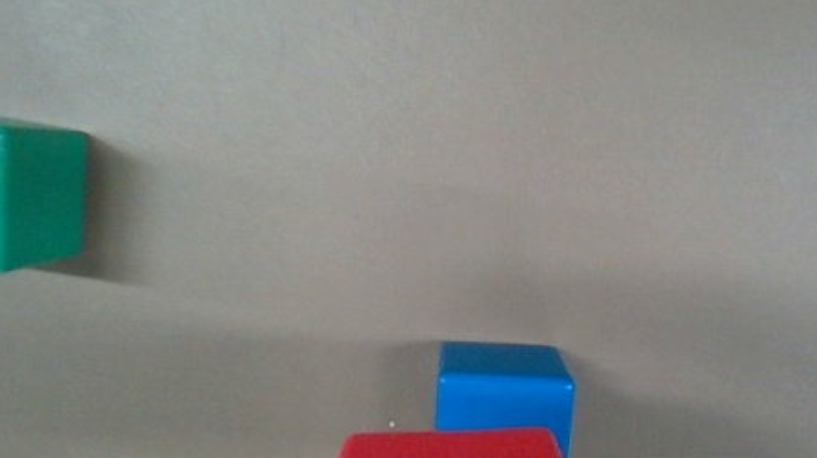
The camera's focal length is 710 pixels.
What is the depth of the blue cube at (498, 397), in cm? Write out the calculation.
Physical span ≈ 5.0 cm
Endpoints: (435, 392), (573, 404)
Span in pixels = √((573 − 435)² + (404 − 392)²) = 139 px
Distance from the camera = focal length × physical span ÷ span in pixels = 710 × 5.0 ÷ 139 = 25.5 cm
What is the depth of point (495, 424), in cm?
25.9
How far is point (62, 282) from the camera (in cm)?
28.4
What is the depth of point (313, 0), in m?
0.267
